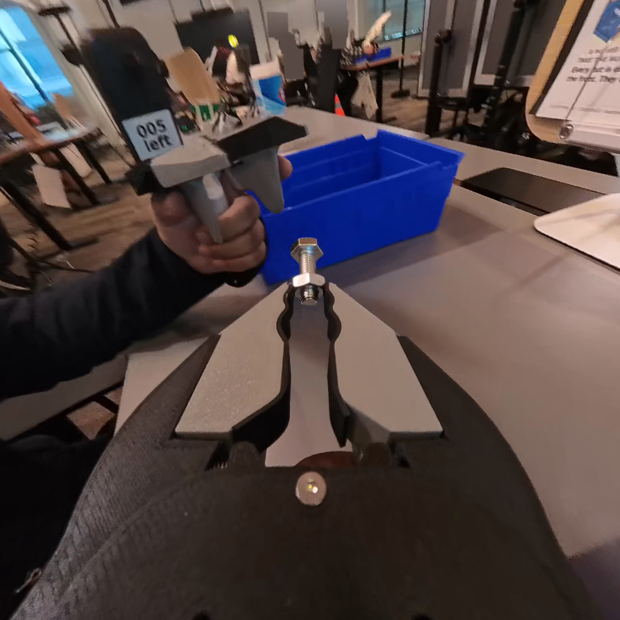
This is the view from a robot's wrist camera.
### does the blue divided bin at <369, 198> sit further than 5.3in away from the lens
Yes.

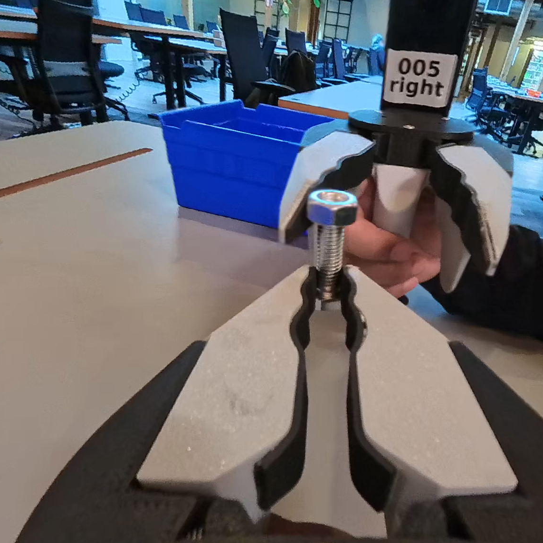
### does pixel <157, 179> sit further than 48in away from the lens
No.

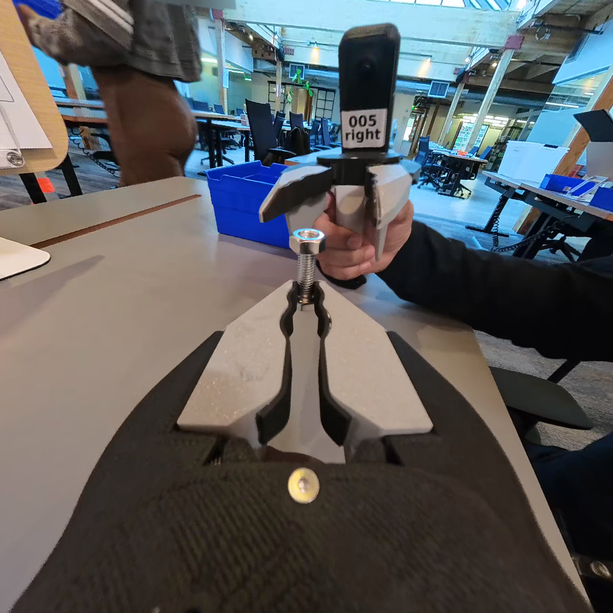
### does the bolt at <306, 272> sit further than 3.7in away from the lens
Yes.

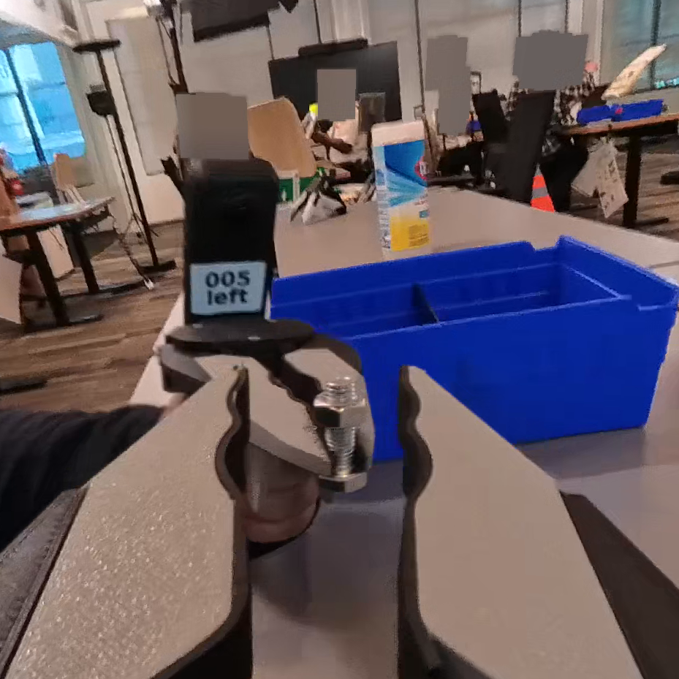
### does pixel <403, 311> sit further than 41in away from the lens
No.

